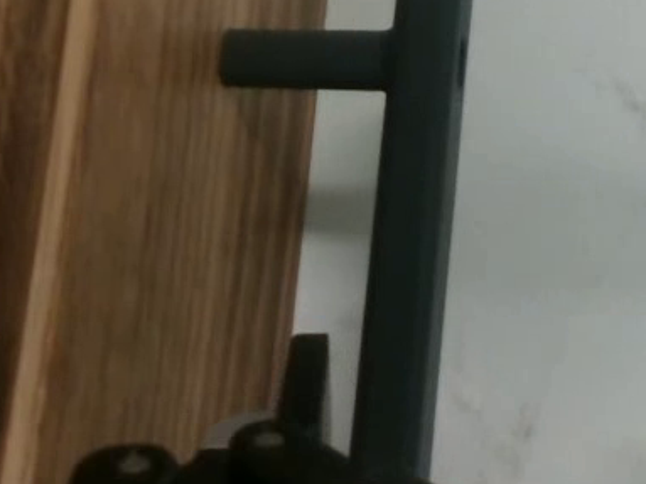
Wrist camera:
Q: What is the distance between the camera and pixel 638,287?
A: approximately 258 mm
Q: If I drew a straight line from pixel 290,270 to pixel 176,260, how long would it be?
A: approximately 69 mm
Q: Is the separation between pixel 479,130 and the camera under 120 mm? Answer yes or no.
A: no
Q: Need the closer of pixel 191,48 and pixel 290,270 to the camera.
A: pixel 191,48
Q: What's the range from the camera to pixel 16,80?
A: approximately 173 mm
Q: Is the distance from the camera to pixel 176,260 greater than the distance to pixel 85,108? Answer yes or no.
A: yes
